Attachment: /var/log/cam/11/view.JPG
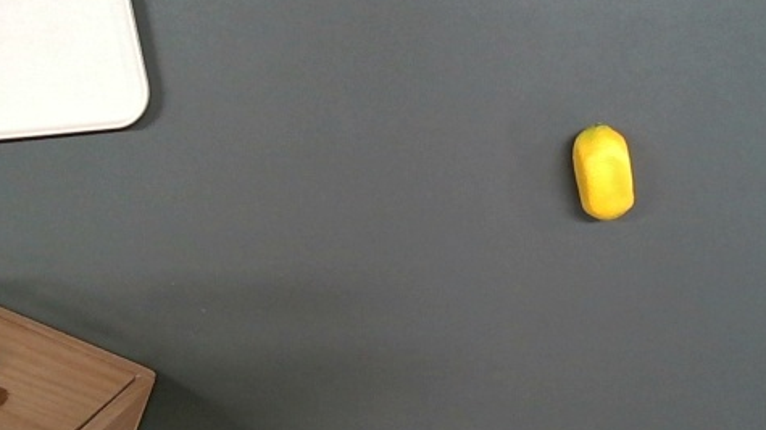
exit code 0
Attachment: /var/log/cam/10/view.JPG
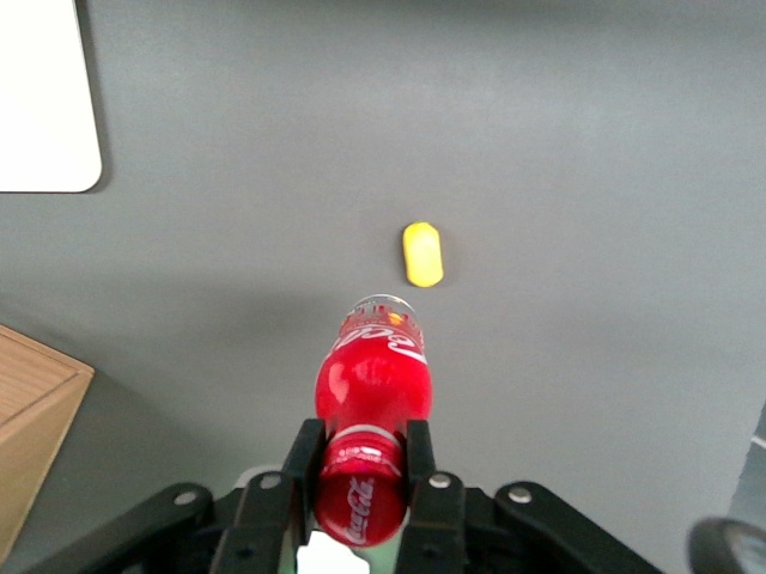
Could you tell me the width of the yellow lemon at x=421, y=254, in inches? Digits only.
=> 1.9
